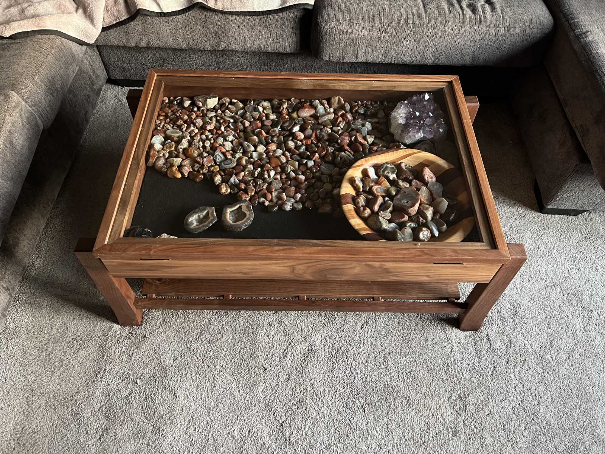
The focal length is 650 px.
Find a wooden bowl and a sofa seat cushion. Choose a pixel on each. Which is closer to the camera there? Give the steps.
Wooden bowl: pixel (418, 163), depth ≈ 181.7 cm
Sofa seat cushion: pixel (214, 32), depth ≈ 230.7 cm
Depths: 181.7 < 230.7
Closer: wooden bowl
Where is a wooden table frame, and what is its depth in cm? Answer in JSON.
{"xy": [299, 257], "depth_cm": 161.1}
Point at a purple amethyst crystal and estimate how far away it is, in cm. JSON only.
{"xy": [418, 120], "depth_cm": 188.9}
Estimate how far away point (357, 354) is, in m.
1.897
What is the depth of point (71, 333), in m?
1.918
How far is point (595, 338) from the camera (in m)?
1.955
